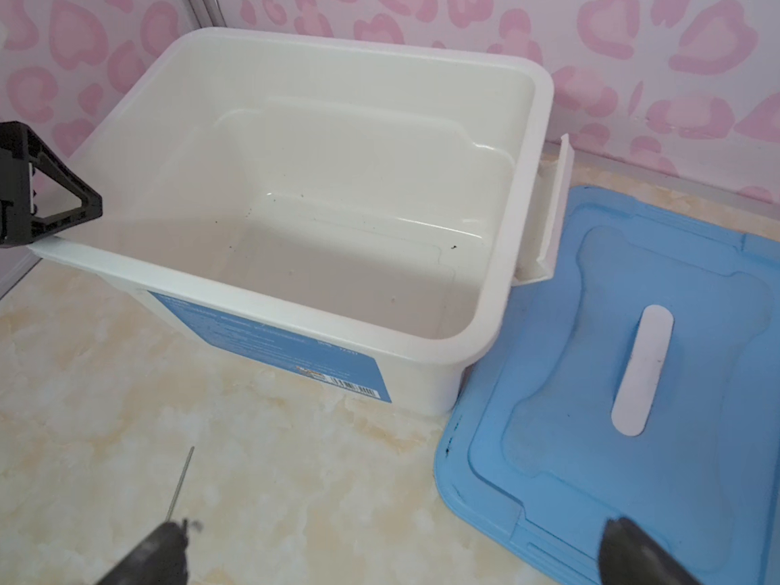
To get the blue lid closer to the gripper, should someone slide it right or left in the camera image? left
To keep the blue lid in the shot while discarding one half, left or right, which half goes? left
